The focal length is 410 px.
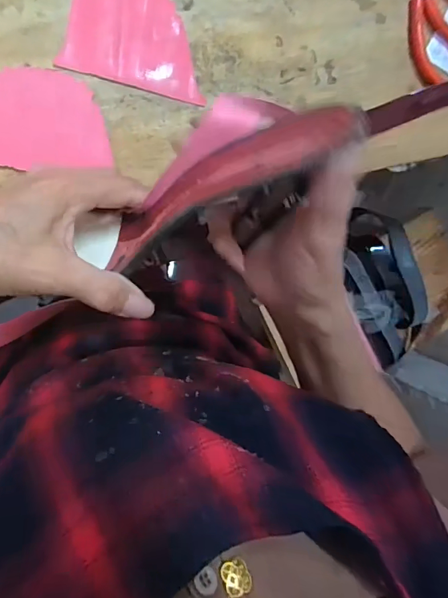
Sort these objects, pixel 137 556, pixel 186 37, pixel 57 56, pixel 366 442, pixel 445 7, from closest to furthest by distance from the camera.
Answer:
1. pixel 137 556
2. pixel 366 442
3. pixel 57 56
4. pixel 186 37
5. pixel 445 7

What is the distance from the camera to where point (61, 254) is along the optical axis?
206mm

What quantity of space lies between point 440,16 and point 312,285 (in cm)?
36.9

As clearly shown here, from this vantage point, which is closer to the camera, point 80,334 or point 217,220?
point 217,220

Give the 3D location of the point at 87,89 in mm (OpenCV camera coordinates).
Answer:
(-122, -186, 328)

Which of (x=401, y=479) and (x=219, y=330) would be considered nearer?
(x=401, y=479)

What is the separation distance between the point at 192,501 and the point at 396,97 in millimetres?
410

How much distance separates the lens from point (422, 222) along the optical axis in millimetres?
702

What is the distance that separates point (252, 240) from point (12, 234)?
0.506ft

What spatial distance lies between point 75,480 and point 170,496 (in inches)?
1.85

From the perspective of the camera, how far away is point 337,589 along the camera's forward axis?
20.6cm

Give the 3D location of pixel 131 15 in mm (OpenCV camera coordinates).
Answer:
(-83, -252, 330)

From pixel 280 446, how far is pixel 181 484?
0.187 ft

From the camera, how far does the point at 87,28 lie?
31.9cm

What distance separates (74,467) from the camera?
0.669 ft

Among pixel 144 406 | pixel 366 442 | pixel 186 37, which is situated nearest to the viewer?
pixel 144 406

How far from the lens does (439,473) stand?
33.4cm

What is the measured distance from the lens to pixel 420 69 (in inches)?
16.85

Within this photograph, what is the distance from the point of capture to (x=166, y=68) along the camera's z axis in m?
0.350

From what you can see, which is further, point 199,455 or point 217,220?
point 217,220

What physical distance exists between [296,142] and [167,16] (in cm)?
24.1

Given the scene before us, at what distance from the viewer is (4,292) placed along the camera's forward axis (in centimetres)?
20.2

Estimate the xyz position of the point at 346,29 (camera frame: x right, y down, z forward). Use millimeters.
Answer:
(115, -264, 399)
